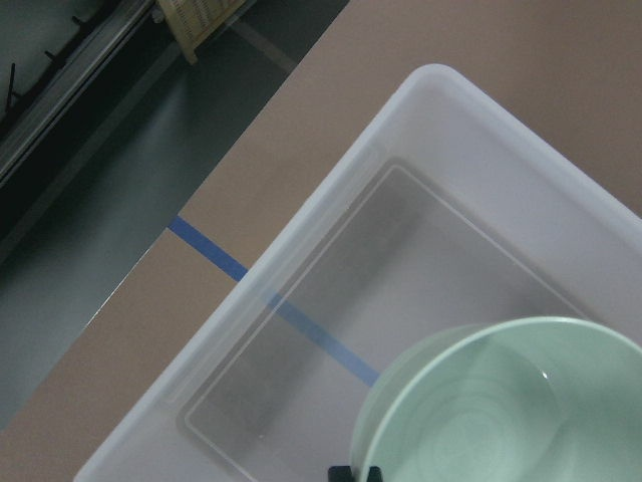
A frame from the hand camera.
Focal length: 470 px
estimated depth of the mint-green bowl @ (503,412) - 9 inches
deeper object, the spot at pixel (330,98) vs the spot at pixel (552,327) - the spot at pixel (330,98)
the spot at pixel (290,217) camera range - 11 inches
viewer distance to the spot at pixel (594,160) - 12 inches
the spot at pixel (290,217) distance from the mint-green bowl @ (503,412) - 6 inches
